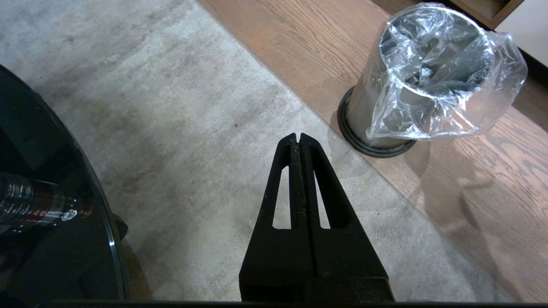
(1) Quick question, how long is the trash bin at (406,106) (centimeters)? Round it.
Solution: 34cm
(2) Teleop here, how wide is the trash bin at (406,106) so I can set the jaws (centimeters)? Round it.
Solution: 23cm
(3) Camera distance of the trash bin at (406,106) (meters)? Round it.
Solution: 0.47m
